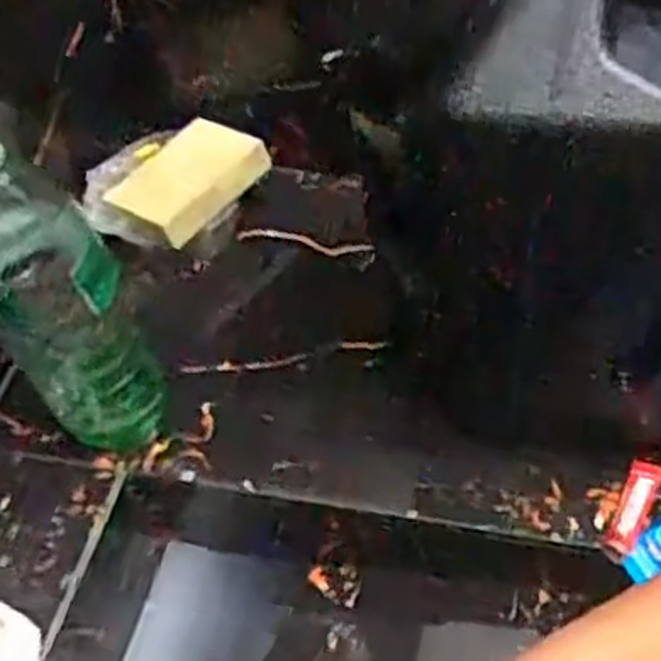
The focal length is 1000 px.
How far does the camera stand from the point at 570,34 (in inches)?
15.92

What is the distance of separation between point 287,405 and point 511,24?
354 millimetres

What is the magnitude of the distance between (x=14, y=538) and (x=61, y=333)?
13.4cm

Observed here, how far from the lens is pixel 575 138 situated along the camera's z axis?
42.8cm

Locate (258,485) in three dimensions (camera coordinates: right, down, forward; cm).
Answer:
(-4.5, 10.0, 66.6)

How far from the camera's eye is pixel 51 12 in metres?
0.743

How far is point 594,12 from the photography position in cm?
40.4

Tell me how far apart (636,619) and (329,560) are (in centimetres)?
35.9

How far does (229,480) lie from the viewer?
68.4 centimetres

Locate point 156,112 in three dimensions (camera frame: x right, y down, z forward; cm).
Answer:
(-13.2, -17.0, 79.7)

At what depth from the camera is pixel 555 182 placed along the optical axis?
1.511 ft

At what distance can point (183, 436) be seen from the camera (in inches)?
27.23

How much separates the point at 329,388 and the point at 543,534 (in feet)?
0.581

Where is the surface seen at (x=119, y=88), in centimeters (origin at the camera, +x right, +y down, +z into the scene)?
(-15.8, -18.5, 78.7)

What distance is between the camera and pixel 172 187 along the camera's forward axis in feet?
2.521

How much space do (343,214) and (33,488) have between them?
0.294m

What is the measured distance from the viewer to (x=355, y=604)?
0.705 m
